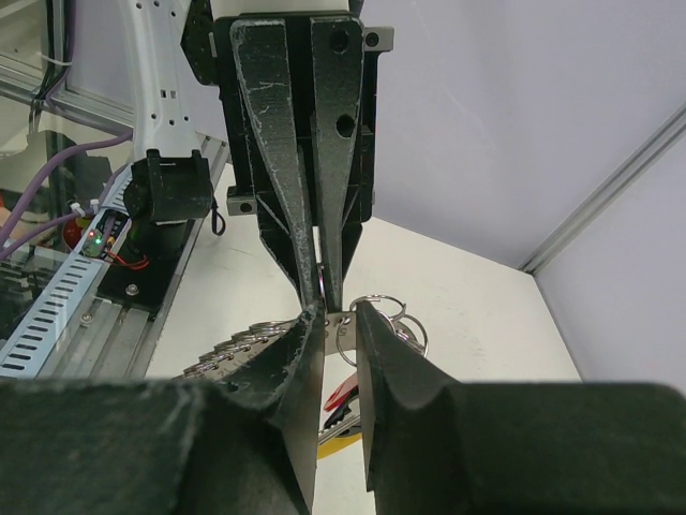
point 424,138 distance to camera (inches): 31
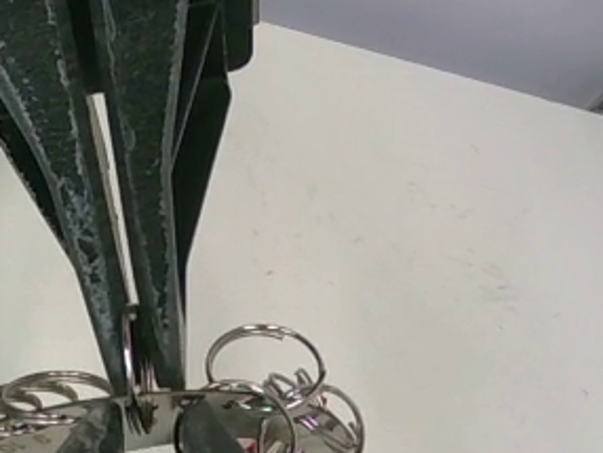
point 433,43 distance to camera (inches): 35
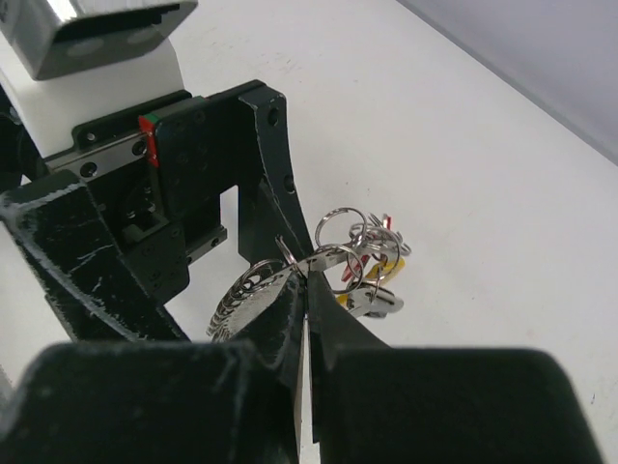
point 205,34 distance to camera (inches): 21
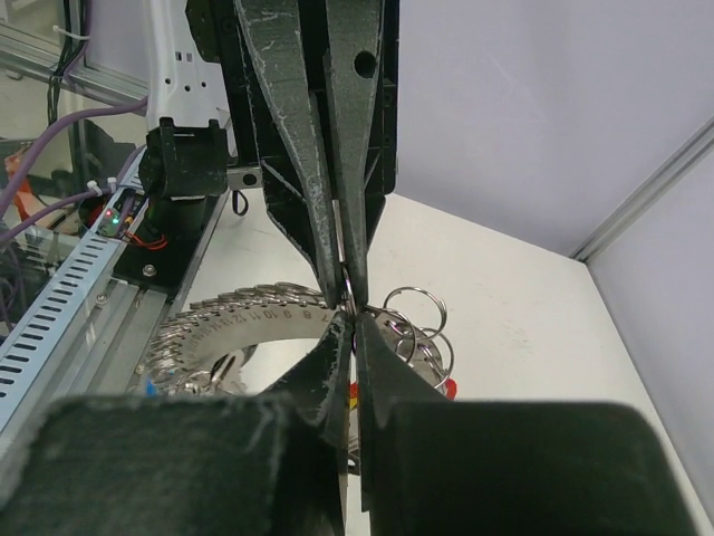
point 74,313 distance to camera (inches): 17
